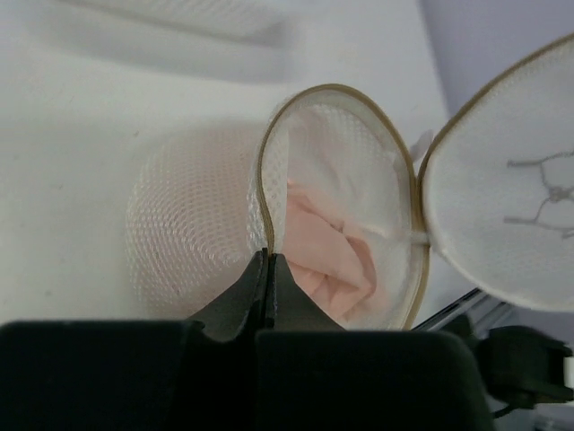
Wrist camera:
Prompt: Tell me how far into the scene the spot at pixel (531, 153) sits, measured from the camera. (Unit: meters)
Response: 0.196

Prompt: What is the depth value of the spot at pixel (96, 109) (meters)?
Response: 0.291

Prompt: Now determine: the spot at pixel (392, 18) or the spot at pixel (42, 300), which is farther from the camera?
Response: spot at pixel (392, 18)

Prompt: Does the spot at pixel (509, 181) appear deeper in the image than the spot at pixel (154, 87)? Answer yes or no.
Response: No

